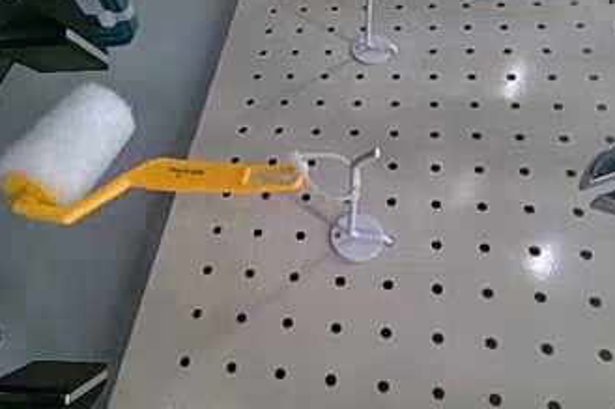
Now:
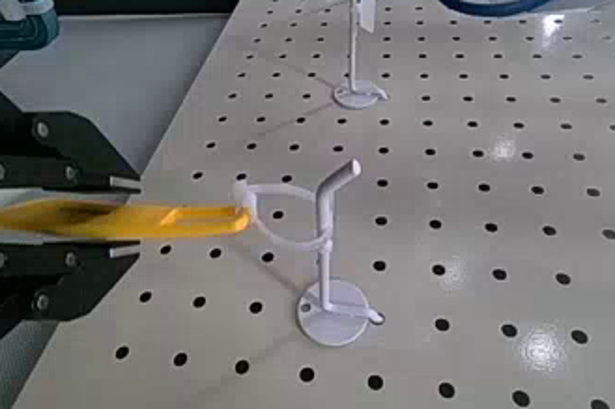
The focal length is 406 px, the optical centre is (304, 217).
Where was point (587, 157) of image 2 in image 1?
[565, 107]
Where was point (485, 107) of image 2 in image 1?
[484, 59]
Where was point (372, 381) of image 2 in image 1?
[386, 284]
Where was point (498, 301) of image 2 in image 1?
[478, 227]
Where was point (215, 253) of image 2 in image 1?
[265, 195]
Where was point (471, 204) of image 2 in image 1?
[465, 150]
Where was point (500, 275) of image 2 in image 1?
[482, 207]
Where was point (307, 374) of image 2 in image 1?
[340, 280]
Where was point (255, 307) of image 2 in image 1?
[299, 235]
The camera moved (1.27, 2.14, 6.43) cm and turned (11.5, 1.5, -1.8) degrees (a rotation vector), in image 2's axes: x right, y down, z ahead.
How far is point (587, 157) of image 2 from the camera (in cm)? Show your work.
In image 1: (565, 107)
Lens distortion: small
Corrected for the turn = (565, 107) rotated by (-11.5, -1.5, 1.8) degrees = (544, 200)
Shift in x = 544 - 587 = -43 px
Pixels from centre = 544 - 304 = 240 px
Depth = (focal length * move right - pixels from centre * move ahead) / shift = (406 * 1.27 - 240 * 6.43) / (-43) = (515.62 - 1543.2) / (-43) = -1027.58 / (-43) = 23.9 cm
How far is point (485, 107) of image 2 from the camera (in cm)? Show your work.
In image 1: (484, 59)
Lens distortion: small
Corrected for the turn = (484, 59) rotated by (-11.5, -1.5, 1.8) degrees = (466, 153)
Shift in y = 153 - 107 = 46 px
Pixels from centre = 153 - 217 = -64 px
Depth = (focal length * move down - pixels from centre * move ahead) / shift = (406 * 2.14 - (-64) * 6.43) / 46 = (868.84 - (-411.52)) / 46 = 1280.36 / 46 = 27.8 cm
